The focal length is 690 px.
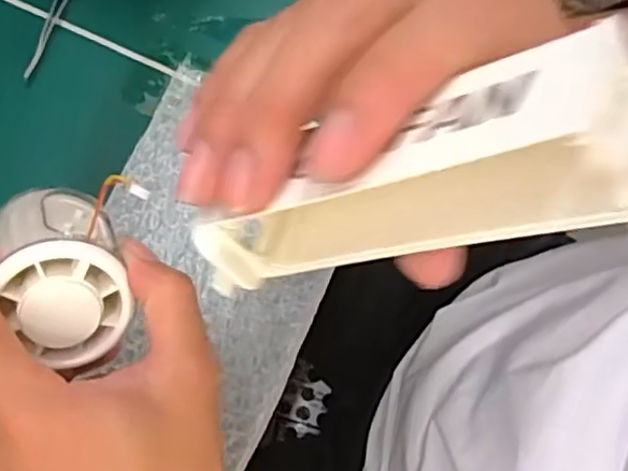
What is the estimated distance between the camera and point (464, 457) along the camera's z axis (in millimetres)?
351

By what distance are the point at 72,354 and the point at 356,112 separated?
172 mm

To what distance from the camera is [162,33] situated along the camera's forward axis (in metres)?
0.382

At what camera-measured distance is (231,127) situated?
16.4 centimetres

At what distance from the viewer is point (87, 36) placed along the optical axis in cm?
37.8

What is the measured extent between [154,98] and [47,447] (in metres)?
0.214

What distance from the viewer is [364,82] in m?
0.143

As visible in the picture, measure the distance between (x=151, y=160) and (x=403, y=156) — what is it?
247mm

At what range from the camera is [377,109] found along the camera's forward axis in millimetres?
143

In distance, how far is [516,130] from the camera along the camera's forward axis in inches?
5.04

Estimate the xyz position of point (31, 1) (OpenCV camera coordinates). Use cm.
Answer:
(-16.3, -13.4, 37.6)

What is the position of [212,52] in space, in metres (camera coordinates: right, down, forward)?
(-0.060, -0.104, 0.387)

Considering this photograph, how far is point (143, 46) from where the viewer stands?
379mm

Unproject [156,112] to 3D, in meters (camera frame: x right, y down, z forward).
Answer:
(-0.089, -0.068, 0.372)

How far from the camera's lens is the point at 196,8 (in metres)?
0.389

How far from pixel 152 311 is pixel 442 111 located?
0.147 m
